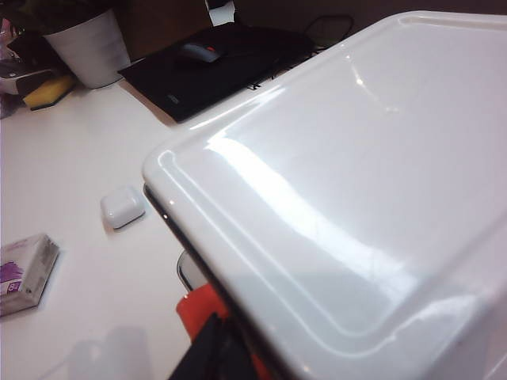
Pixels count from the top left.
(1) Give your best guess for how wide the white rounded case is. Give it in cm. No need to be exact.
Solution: 4 cm
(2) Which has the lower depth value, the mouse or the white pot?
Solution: the mouse
